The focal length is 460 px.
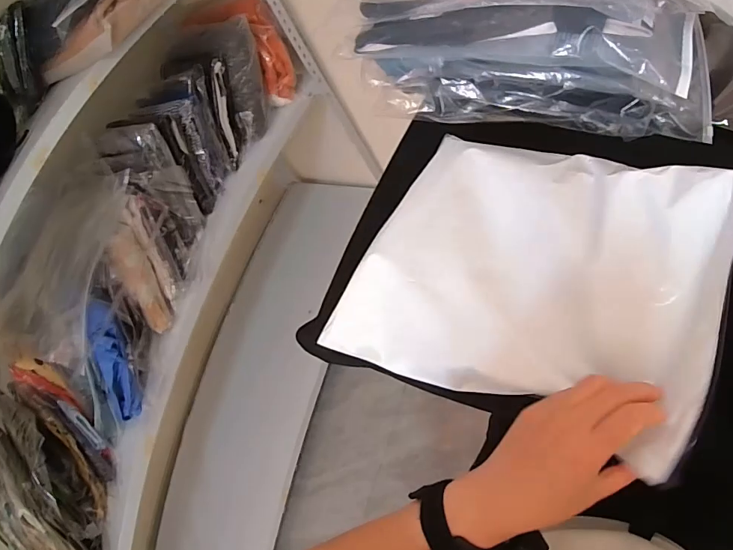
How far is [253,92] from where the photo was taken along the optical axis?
89.2 cm

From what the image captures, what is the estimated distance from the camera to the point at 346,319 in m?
0.460

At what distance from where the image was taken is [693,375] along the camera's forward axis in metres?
0.256

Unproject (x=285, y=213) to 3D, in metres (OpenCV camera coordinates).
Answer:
(-0.271, -0.196, 1.491)

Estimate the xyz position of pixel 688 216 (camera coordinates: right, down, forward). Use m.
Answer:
(0.240, -0.045, 0.284)

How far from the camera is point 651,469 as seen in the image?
0.254 metres

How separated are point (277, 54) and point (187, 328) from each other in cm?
57.8

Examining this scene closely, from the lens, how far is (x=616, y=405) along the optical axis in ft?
0.837

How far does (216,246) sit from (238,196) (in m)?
0.114

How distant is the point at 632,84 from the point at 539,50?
10.1 cm

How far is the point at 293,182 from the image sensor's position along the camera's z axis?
1548 millimetres

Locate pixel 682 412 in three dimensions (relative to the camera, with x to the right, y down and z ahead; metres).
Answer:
(0.212, 0.100, 0.254)

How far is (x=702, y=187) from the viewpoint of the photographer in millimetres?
281

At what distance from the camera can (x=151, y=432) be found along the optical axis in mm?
717

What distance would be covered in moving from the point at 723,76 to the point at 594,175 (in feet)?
0.917

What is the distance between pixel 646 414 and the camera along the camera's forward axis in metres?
0.245
